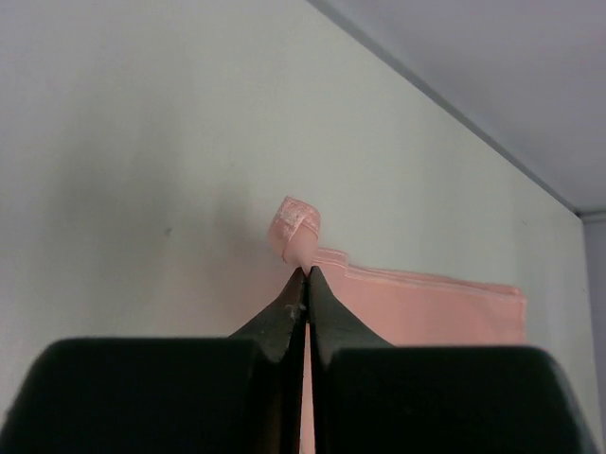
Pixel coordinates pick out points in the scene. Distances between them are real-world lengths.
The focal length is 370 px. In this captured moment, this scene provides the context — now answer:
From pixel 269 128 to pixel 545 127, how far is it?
0.394m

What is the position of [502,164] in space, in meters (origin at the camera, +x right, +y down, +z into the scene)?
(0.267, -0.089, 0.507)

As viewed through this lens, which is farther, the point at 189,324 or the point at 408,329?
the point at 408,329

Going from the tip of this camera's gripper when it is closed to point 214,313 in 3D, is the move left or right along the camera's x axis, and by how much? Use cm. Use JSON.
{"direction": "left", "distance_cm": 5.0}

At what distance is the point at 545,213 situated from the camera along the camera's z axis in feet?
1.962

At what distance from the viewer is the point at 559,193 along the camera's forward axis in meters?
0.656

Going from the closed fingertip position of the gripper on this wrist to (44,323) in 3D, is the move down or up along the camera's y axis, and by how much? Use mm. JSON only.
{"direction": "down", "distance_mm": 22}

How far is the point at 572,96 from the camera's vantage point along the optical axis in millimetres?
403

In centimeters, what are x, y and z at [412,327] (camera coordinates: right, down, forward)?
(9.0, 8.6, 32.0)

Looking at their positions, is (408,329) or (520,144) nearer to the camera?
(408,329)

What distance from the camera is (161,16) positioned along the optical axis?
21.1cm

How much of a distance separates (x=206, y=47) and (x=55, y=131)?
0.105m

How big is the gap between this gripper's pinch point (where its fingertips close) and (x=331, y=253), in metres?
0.123

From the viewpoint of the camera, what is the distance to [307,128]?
274mm

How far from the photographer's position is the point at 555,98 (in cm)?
40.8

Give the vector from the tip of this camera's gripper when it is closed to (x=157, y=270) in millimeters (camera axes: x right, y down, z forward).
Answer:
(-75, 3, 40)

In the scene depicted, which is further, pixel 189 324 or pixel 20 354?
pixel 189 324

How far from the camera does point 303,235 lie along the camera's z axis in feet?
0.455

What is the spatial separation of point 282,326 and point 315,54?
0.259 metres

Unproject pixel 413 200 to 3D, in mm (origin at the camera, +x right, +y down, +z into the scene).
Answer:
(99, -26, 350)

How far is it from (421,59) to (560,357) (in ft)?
1.563

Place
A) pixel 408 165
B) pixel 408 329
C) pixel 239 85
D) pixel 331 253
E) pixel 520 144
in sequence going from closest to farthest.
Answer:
pixel 239 85 → pixel 331 253 → pixel 408 329 → pixel 408 165 → pixel 520 144

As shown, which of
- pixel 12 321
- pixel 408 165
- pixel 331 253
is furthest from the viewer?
pixel 408 165

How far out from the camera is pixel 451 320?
0.361 m

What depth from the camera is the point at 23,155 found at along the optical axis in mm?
159

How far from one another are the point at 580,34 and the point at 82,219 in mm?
411

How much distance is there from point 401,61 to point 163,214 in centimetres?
28.9
